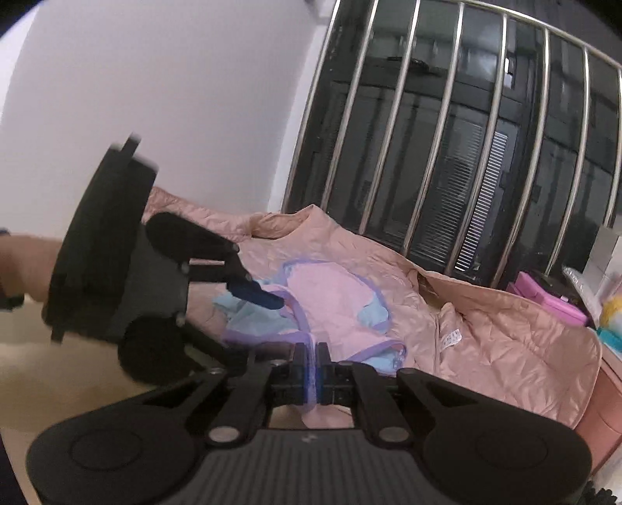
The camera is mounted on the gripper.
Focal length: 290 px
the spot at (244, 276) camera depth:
0.23 metres
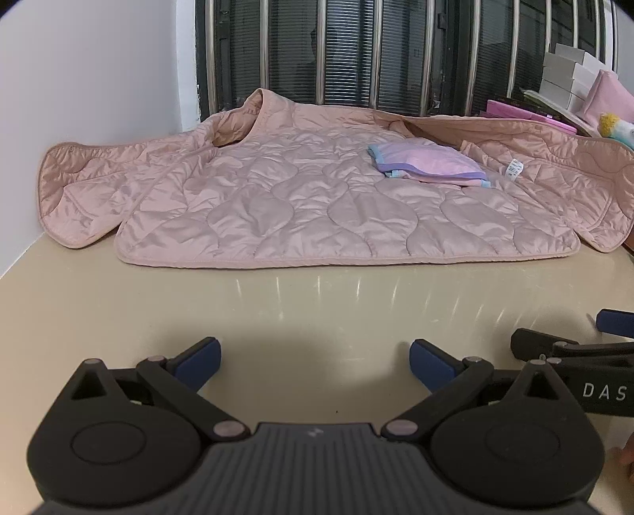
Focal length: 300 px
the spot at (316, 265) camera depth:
0.22 metres
